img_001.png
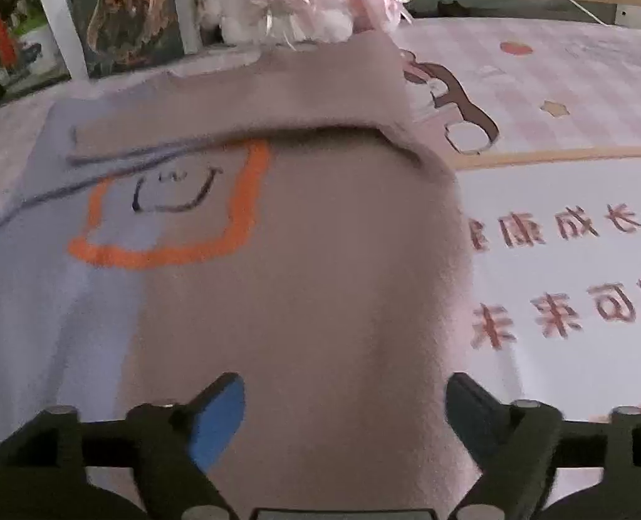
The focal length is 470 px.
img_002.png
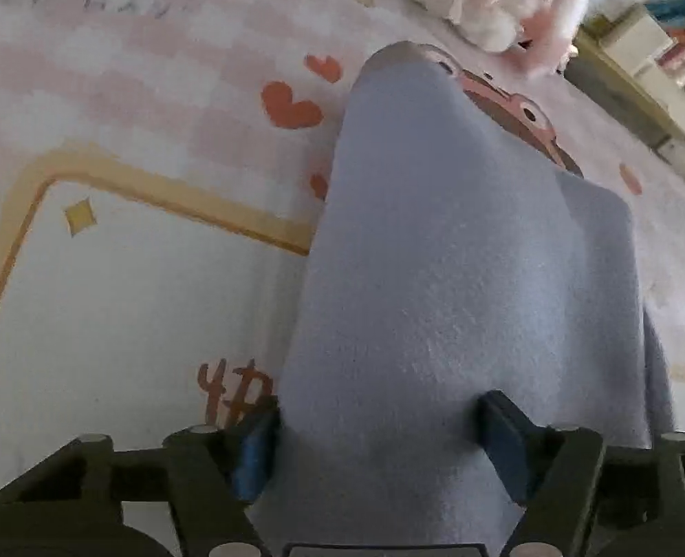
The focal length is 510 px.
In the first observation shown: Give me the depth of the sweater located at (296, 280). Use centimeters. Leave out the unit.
24.9
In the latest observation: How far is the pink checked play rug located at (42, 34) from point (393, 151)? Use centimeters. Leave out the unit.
18.0
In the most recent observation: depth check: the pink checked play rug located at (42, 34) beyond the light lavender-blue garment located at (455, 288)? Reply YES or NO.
YES
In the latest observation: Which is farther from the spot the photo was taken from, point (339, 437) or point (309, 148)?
point (309, 148)
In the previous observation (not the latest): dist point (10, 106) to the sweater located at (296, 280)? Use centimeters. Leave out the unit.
62.3
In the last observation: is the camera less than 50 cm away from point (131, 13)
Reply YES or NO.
YES
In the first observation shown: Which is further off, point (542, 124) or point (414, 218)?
point (542, 124)
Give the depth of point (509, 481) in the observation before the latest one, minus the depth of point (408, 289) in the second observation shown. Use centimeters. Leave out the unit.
-8.8
